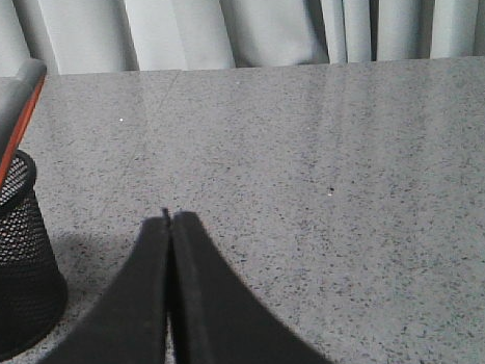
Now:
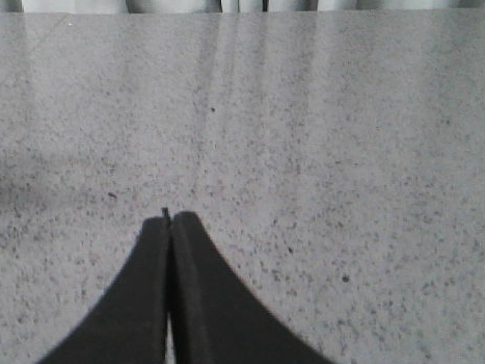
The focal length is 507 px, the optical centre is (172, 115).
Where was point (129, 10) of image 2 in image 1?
[237, 65]
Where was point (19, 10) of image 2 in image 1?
[136, 69]
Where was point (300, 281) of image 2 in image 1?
out of view
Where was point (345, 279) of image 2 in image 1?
out of view
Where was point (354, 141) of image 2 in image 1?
[480, 232]
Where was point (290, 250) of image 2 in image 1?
[421, 362]
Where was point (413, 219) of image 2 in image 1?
out of view
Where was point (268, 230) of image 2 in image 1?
[398, 337]
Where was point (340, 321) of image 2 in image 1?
out of view
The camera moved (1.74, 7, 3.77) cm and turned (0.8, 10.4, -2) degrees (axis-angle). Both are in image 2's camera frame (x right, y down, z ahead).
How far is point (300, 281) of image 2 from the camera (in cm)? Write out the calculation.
Match in image 1: out of view, so can't triangulate
Depth by eye ≈ 22.5 cm
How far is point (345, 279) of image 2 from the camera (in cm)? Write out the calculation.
Match in image 1: out of view, so can't triangulate
Depth by eye ≈ 22.5 cm
